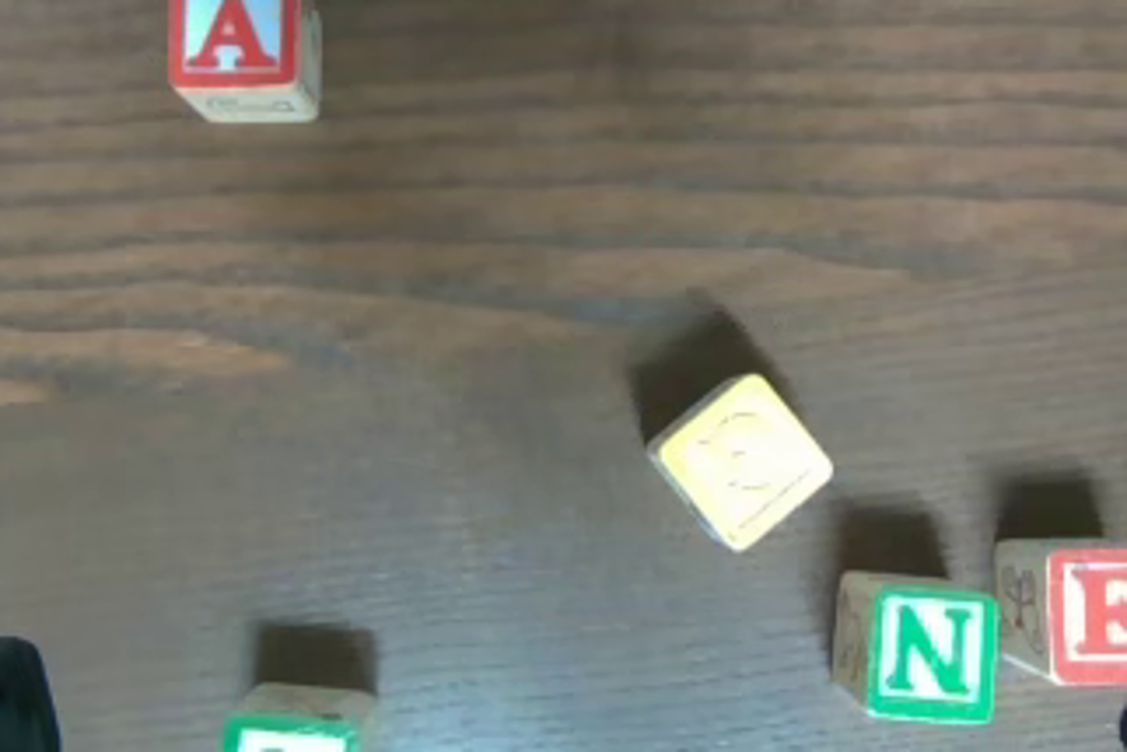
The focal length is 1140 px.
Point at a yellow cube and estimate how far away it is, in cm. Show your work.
Pixel: (740, 459)
Edges: (697, 408), (786, 515)
Span in the image = √((786 - 697)² + (515 - 408)²) = 139 px
True span ≈ 3.2 cm
Depth = focal length × true span / span in the image = 1140 × 3.2 / 139 = 26.2 cm
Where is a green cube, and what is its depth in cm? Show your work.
Pixel: (918, 631)
Edges: (833, 642), (994, 655)
Span in the image = √((994 - 833)² + (655 - 642)²) = 162 px
True span ≈ 3.7 cm
Depth = focal length × true span / span in the image = 1140 × 3.7 / 162 = 26.0 cm
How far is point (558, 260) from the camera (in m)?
0.294
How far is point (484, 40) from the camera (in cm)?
30.0
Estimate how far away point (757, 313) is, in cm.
29.5
